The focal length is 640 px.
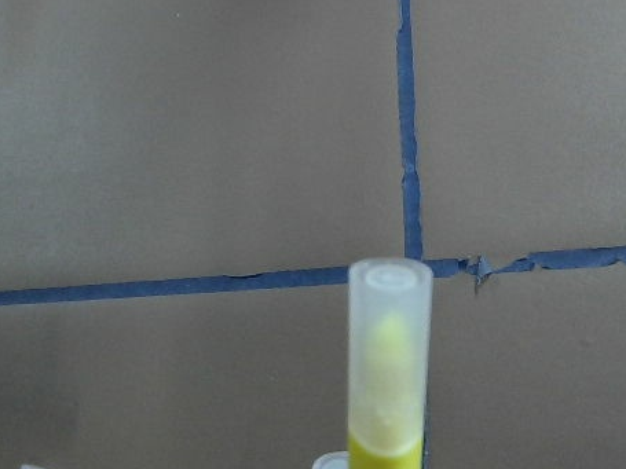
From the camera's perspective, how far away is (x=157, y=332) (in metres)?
0.377

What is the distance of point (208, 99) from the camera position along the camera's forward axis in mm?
432

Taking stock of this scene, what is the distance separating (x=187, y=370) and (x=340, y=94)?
19.0 cm

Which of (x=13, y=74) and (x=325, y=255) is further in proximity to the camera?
(x=13, y=74)

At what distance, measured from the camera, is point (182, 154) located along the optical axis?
42.1 centimetres

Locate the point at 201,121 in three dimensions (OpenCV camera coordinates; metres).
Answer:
(-0.075, -0.076, 0.426)

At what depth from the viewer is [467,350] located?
0.316m

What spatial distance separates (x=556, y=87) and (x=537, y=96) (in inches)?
0.46

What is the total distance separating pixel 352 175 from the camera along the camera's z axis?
0.373 m

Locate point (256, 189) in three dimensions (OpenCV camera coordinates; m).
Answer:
(-0.035, -0.028, 0.392)

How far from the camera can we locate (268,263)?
37.0 cm

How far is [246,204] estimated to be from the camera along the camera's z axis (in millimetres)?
390

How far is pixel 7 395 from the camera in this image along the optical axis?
39.6 centimetres

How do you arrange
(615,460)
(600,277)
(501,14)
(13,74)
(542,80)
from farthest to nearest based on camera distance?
(13,74)
(501,14)
(542,80)
(600,277)
(615,460)

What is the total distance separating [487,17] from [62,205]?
0.306 metres

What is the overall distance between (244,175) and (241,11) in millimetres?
134

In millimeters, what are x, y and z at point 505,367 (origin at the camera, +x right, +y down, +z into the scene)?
(92, 64, 307)

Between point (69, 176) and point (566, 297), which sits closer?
point (566, 297)

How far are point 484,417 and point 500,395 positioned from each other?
13mm

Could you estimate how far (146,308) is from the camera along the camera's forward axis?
0.386 metres

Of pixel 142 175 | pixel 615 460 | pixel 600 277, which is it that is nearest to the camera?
pixel 615 460

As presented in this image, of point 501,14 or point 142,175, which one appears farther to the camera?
point 142,175

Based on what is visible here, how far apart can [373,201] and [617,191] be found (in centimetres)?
12.7
